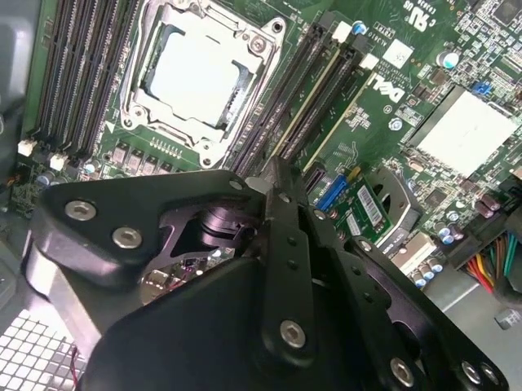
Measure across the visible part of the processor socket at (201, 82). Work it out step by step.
Real size: about 7.6 cm
Endpoints: (132, 64), (258, 97)
Apparent size = sqrt((258 - 132)^2 + (97 - 64)^2) = 130 px
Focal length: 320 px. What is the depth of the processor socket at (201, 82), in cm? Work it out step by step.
Distance from the camera = focal length * real size / apparent size = 320 * 7.6 / 130 = 18.7 cm
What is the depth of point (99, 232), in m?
0.070
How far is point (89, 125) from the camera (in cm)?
20.5
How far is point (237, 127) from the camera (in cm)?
20.5
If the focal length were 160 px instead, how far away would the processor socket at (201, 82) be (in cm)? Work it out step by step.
Distance from the camera = focal length * real size / apparent size = 160 * 7.6 / 130 = 9.4 cm
